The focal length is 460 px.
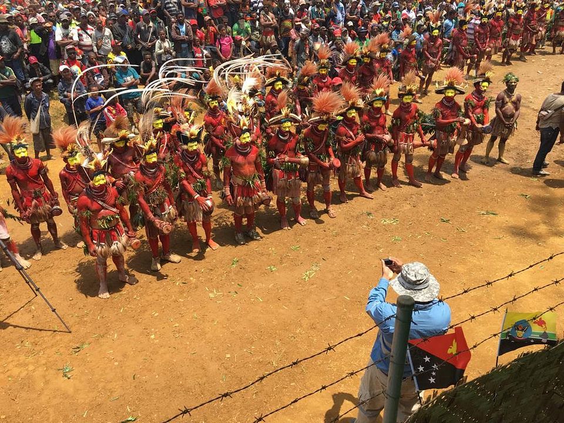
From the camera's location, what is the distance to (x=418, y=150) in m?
13.0

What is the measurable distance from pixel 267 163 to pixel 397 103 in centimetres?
963

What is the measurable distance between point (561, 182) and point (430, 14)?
10.8 meters

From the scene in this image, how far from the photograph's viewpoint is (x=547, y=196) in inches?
403

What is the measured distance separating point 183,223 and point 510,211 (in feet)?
22.3

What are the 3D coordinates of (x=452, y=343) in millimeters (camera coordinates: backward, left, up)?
(-3318, -1238, -957)

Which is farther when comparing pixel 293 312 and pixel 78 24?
pixel 78 24

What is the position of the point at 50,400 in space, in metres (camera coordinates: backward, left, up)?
(-5.31, 2.68, -2.20)

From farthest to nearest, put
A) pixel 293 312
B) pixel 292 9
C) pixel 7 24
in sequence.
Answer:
pixel 292 9 → pixel 7 24 → pixel 293 312

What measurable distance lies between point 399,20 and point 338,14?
2399 mm

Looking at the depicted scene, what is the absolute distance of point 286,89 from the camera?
1115 cm

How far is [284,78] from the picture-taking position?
10883 mm

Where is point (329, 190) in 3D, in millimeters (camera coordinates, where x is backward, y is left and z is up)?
(-9227, -966, 421)

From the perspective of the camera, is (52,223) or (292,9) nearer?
(52,223)

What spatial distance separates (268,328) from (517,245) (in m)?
4.96

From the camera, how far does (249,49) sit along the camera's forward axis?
15609 millimetres

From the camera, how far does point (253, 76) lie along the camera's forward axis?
1036 centimetres

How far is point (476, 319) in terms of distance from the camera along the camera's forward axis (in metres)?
6.42

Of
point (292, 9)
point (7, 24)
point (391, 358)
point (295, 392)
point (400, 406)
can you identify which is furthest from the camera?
point (292, 9)

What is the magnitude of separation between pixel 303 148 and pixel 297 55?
28.4 ft

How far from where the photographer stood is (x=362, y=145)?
9.45 metres

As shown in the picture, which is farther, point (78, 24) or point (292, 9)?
point (292, 9)

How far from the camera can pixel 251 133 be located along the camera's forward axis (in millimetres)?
8109
